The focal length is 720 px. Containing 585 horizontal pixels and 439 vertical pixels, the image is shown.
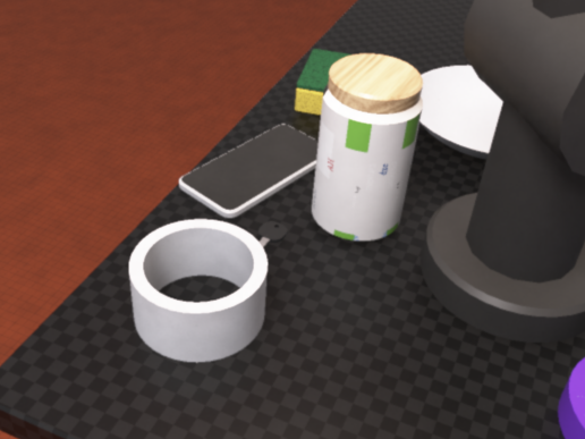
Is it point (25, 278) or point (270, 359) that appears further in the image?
point (25, 278)

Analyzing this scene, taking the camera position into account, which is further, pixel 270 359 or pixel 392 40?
pixel 392 40

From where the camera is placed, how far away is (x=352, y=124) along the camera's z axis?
20.74 inches

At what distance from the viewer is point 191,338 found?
47.8cm

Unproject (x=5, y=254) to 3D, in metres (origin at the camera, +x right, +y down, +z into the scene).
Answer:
(-0.609, 0.074, 1.539)

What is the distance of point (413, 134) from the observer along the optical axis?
546mm

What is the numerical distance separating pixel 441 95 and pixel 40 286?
1.005 meters

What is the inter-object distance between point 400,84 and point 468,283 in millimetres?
153

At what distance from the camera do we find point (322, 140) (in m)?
0.561

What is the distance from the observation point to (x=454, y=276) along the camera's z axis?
20.69 inches

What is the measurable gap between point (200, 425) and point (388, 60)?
0.993 feet

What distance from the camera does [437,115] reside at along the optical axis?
0.757 m

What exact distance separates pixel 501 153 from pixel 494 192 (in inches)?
1.20

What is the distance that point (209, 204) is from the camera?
0.619 meters

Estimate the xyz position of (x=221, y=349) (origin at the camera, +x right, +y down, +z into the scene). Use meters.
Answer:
(-0.048, 0.088, 0.491)

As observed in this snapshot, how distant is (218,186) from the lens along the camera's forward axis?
2.079 ft
